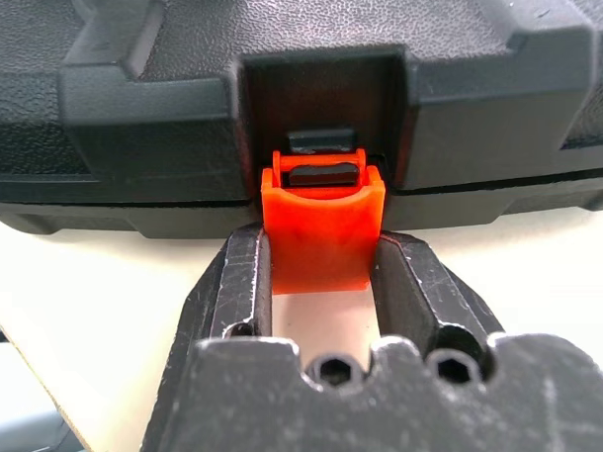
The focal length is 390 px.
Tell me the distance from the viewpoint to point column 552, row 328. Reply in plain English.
11.0 cm, roughly.
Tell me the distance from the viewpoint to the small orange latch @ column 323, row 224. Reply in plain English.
8.8 cm, roughly.
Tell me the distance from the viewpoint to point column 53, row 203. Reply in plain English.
10.8 cm, roughly.
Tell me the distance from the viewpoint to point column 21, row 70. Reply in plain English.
8.5 cm, roughly.
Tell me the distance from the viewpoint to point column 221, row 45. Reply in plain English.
8.2 cm, roughly.
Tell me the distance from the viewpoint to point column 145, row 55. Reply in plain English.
8.2 cm, roughly.
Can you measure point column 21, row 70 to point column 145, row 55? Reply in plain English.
2.9 cm
